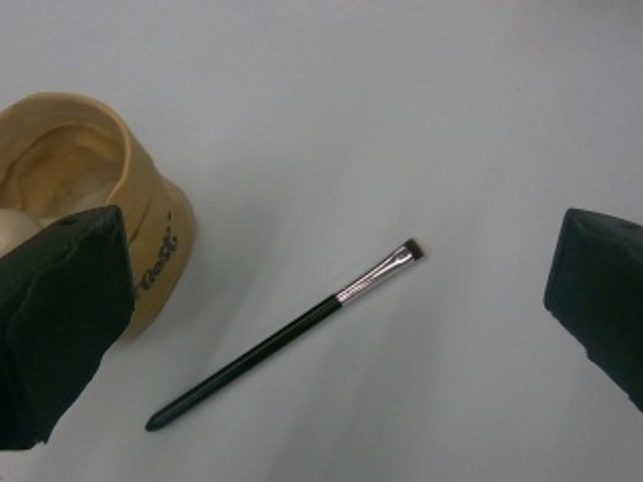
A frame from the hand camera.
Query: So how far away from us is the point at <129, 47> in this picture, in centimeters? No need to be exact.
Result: 27
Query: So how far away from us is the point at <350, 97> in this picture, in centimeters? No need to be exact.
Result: 24
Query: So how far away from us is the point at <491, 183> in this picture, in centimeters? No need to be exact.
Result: 22
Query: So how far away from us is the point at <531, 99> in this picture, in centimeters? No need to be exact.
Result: 24
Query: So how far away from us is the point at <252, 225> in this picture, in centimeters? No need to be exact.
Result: 22
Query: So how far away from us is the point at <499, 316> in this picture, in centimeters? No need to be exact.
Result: 20
